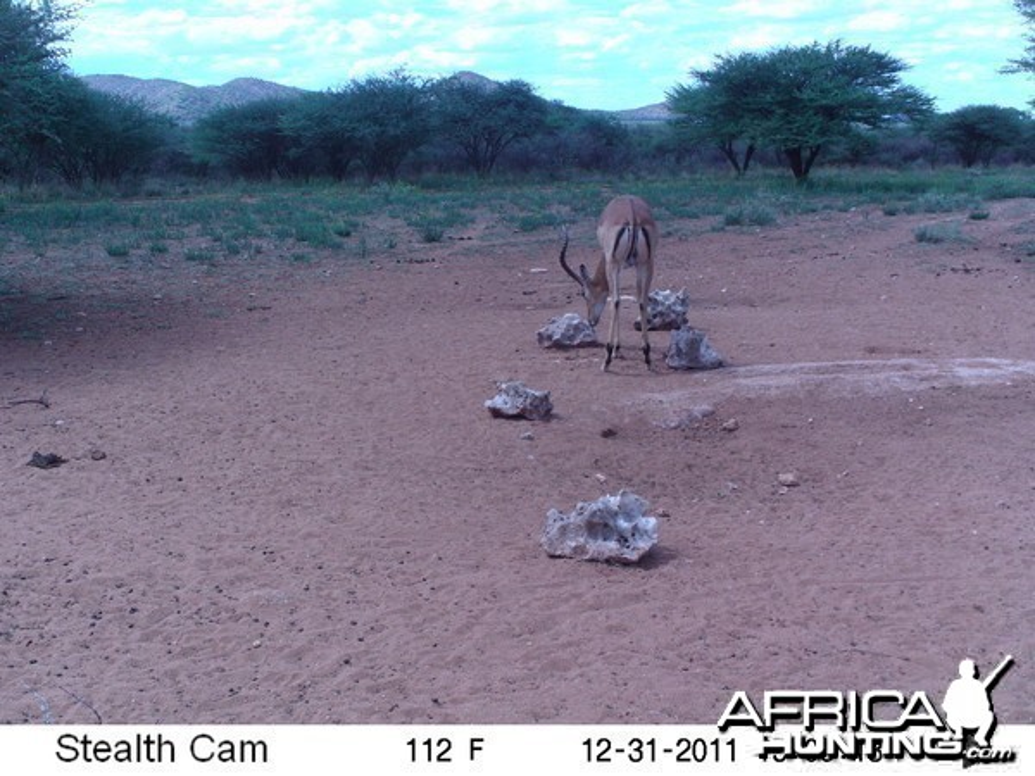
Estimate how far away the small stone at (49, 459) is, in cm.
850.0
